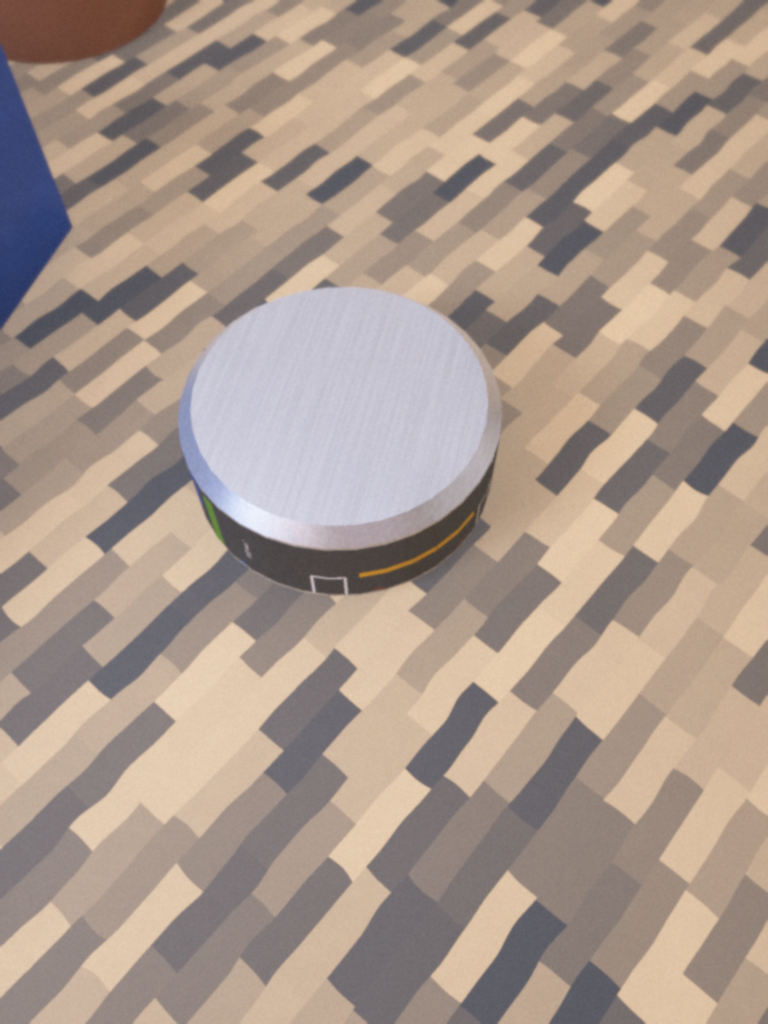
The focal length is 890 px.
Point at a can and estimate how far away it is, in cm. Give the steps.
Location: (341, 439)
Opposite edges: (196, 489), (498, 388)
Span in the image = √((498 - 196)² + (489 - 388)²) = 318 px
Physical span ≈ 8.2 cm
Depth = focal length · physical span / span in the image = 890 · 8.2 / 318 = 22.9 cm
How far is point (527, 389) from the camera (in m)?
0.275
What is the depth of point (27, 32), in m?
0.347
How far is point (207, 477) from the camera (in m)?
0.219
